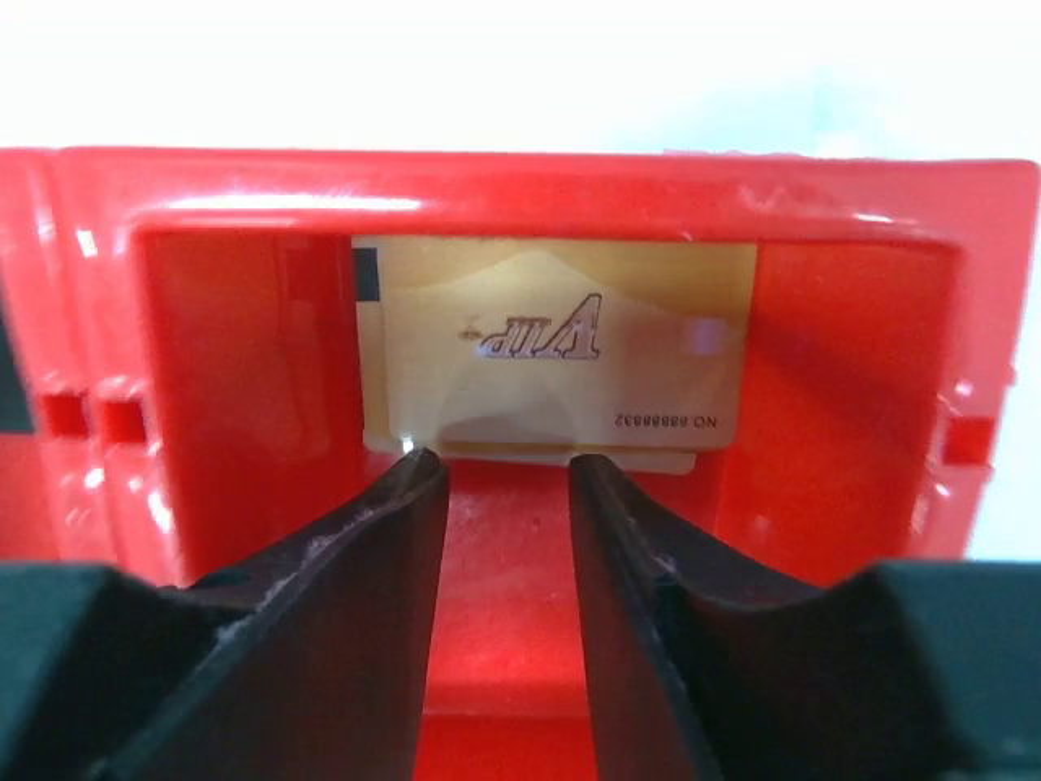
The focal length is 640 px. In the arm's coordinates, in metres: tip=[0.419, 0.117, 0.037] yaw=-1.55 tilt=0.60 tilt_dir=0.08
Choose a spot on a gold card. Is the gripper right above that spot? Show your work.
Gold card: pixel (540, 350)
Where the gripper would land: (508, 449)
Offset right in the image ≈ 0.008 m
Offset up in the image ≈ 0.025 m
Image right, in the arm's axes = (cos(yaw), sin(yaw)) = (cos(-1.55), sin(-1.55)) = (0.021, -1.000)
Image up, in the arm's axes = (-sin(yaw), cos(yaw)) = (1.000, 0.021)
Move = offset right × image right + offset up × image up = 0.008 × (0.021, -1.000) + 0.025 × (1.000, 0.021) = (0.025, -0.007) m
Target = tip + move = (0.419, 0.117) + (0.025, -0.007) = (0.444, 0.110) m
Length of the move = √(0.025² + (-0.007)²) = 0.026 m
Lined up (within 0.02 m)? 0.026 ≥ 0.02, so no
